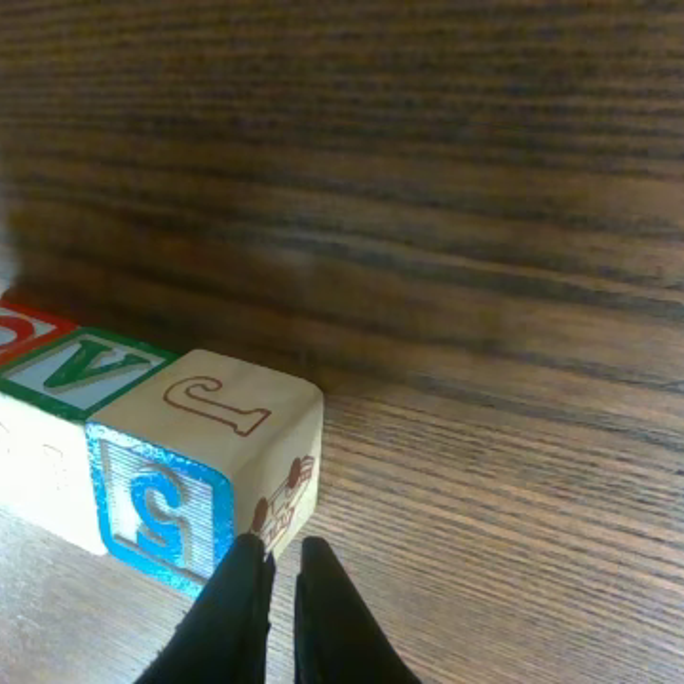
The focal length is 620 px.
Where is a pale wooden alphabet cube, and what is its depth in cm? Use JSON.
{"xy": [204, 439], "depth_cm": 9.6}
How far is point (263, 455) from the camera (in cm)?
9.5
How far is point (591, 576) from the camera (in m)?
0.100
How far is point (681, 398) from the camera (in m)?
0.083
